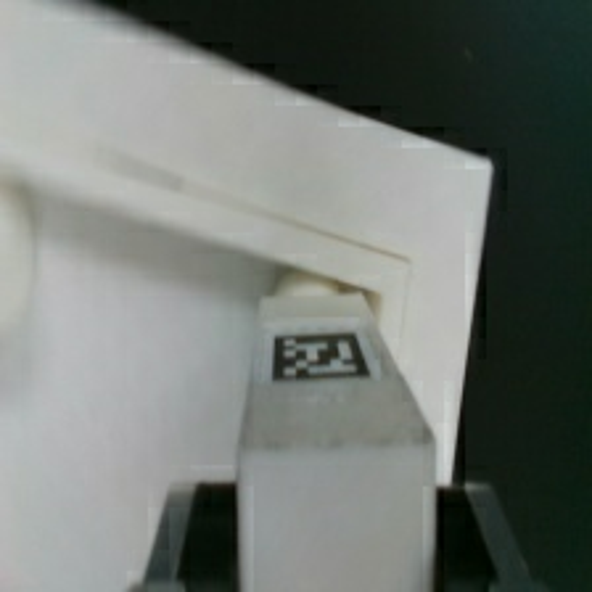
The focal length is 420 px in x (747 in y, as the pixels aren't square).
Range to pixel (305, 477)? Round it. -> 6 cm.
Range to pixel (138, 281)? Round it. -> 15 cm.
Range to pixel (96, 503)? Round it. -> 15 cm.
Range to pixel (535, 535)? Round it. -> 16 cm.
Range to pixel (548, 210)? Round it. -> 15 cm.
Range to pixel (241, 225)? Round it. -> 12 cm.
